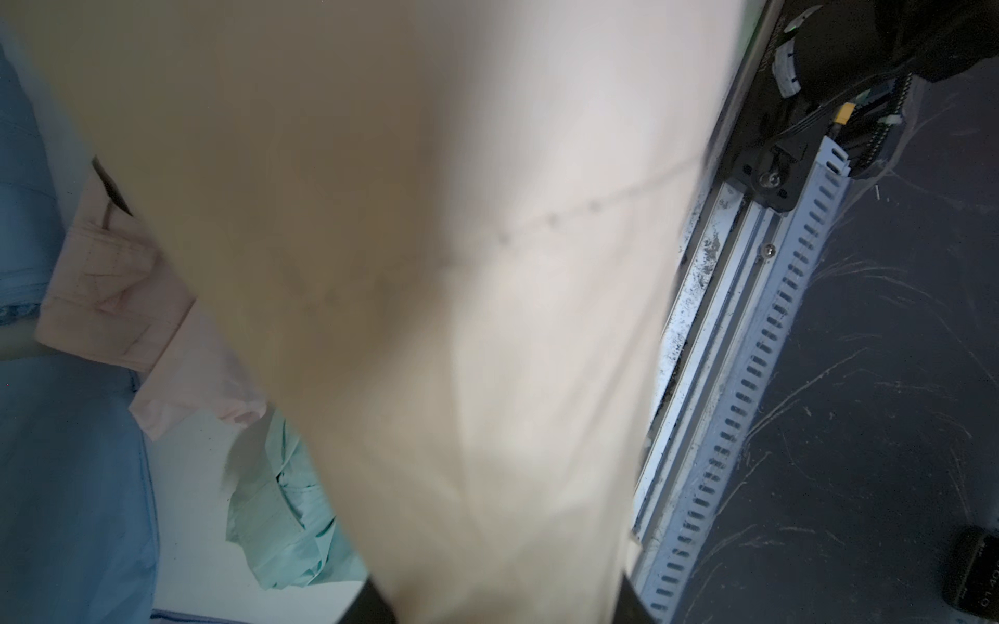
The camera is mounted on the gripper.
Query: I need to center on the pink cloth located at (123,315). Shift left or right? Answer in a sentence.
Result: To reach the pink cloth located at (123,315), the hand has to go left.
Query: Along the line the hand is pointing, how far ahead of the fingertips does the pink cloth located at (123,315) lie? Answer in a sentence.
Result: Along the tool axis, the pink cloth located at (123,315) sits beyond the tool tip by 3.1 inches.
Query: I'd like to know the vertical offset, gripper frame, from my fingers' line to the pink cloth located at (123,315). Answer in a sentence.
Result: The end-effector-frame vertical offset from the gripper line to the pink cloth located at (123,315) comes out to 0.6 inches up.
